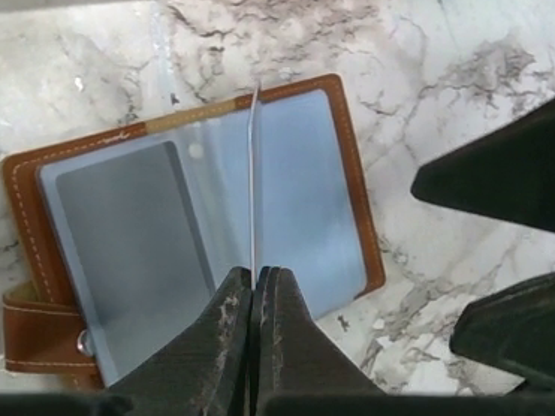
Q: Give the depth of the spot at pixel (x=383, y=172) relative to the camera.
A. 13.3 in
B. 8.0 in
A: A.
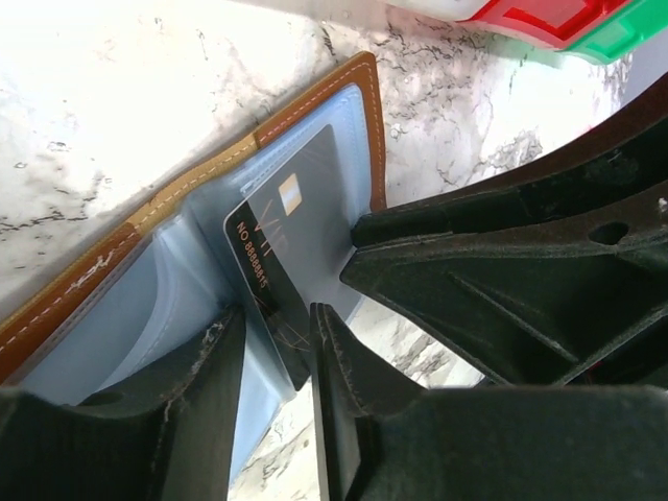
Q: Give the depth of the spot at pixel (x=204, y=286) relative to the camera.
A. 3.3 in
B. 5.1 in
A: B.
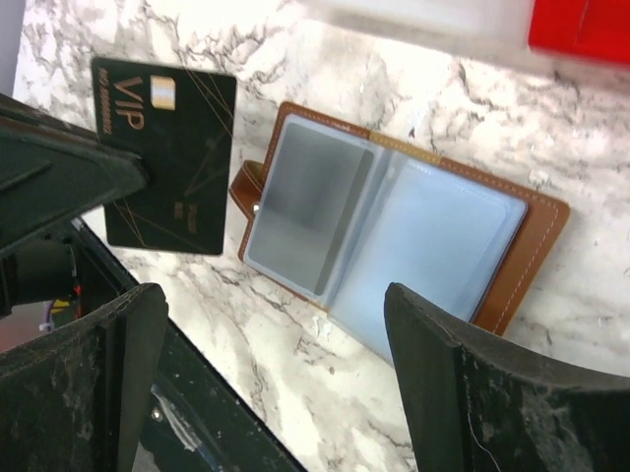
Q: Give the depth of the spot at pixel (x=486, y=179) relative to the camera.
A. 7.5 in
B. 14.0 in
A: A.
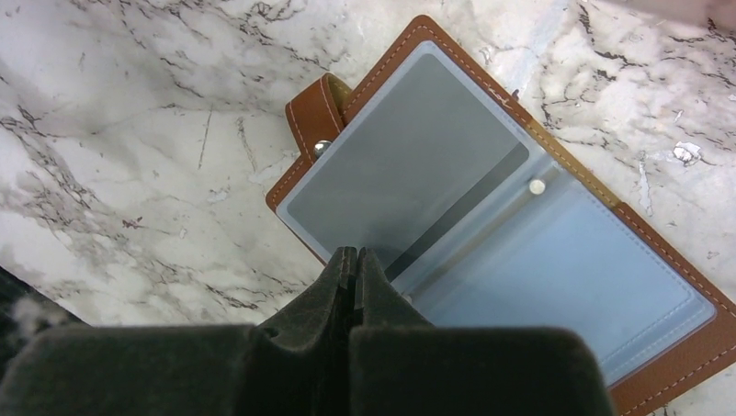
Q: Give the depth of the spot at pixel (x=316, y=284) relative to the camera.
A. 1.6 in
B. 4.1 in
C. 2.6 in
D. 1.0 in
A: B.
